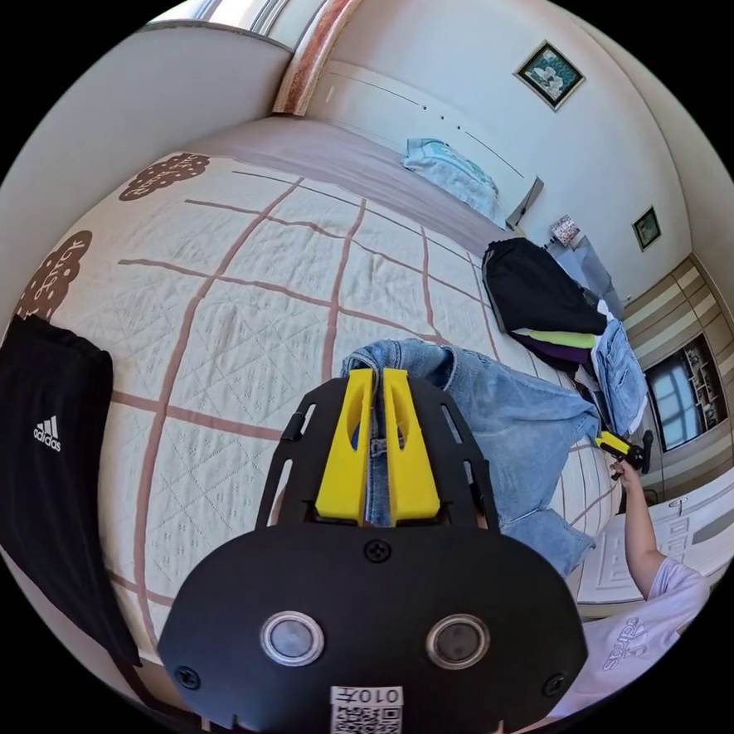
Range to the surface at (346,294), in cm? 37.6cm
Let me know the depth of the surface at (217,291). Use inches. 11.0in
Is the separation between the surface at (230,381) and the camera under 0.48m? yes
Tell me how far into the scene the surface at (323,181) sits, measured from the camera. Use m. 0.567m
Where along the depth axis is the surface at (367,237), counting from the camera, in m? 0.492m
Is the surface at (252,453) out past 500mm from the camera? no
